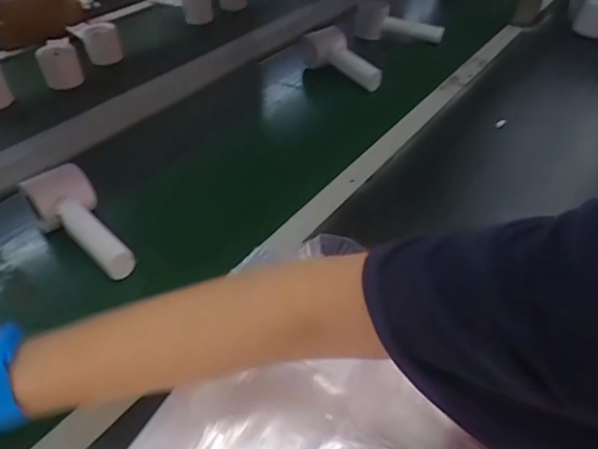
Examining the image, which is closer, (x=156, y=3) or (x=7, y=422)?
(x=7, y=422)

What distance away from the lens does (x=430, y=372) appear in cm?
23.9

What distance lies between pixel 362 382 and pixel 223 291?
0.13 m

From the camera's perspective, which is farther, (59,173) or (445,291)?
(59,173)

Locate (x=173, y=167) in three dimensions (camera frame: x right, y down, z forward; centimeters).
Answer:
(-17.4, -7.9, 66.5)

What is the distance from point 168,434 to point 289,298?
138mm

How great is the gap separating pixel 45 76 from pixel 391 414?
69.4cm

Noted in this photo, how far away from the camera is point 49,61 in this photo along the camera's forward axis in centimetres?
71.7

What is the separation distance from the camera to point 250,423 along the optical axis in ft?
1.01

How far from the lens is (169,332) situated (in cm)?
26.9

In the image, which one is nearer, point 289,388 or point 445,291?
point 445,291

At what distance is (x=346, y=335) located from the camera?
264 millimetres

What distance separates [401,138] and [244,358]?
1.707ft

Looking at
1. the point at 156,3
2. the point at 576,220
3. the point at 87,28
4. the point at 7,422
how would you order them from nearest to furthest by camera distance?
the point at 576,220, the point at 7,422, the point at 87,28, the point at 156,3

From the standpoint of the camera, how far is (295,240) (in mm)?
911

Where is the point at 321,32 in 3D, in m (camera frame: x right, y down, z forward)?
(0.033, -0.280, 0.699)

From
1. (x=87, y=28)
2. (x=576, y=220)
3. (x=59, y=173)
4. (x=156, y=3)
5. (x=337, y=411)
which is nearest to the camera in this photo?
(x=576, y=220)

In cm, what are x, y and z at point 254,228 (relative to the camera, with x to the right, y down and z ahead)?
(-6.5, 0.7, 70.4)

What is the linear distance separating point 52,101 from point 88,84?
0.199 ft

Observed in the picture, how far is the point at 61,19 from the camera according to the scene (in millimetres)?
856

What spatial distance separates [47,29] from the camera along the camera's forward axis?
863mm

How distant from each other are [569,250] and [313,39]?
0.57 m

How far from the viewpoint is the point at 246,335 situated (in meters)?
0.27
